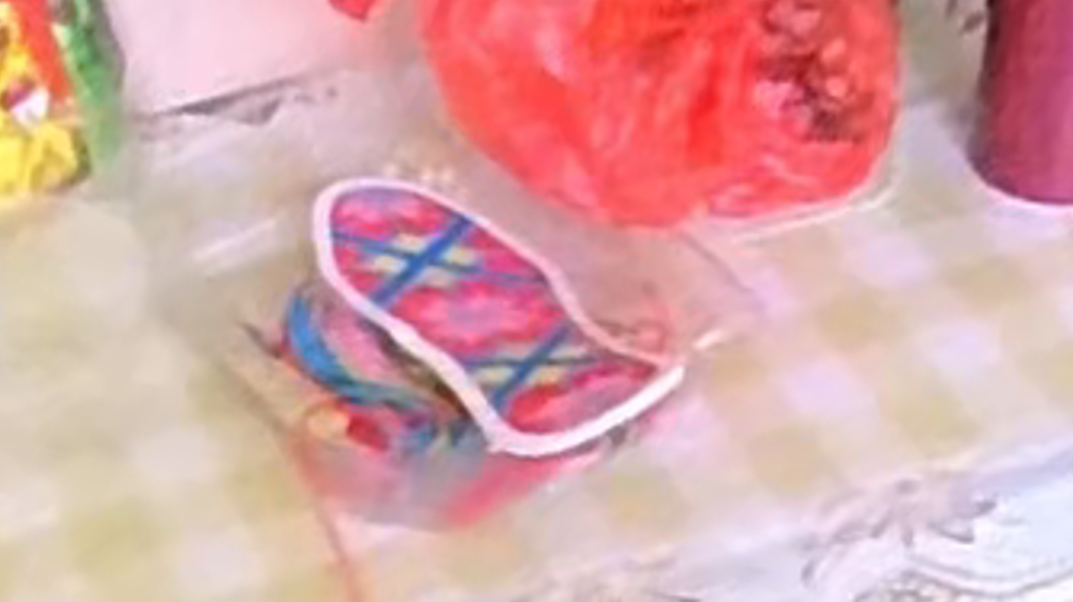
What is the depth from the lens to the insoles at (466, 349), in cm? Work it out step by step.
Edge pixels: (312, 200), (629, 431)
Real size parallel to the image plane ≈ 14.1 cm
Size in the image = sqrt((629 - 312)^2 + (431 - 200)^2) = 392 px
Focal length ≈ 2170 px
Depth = focal length * real size / size in the image = 2170 * 14.1 / 392 = 78.1 cm
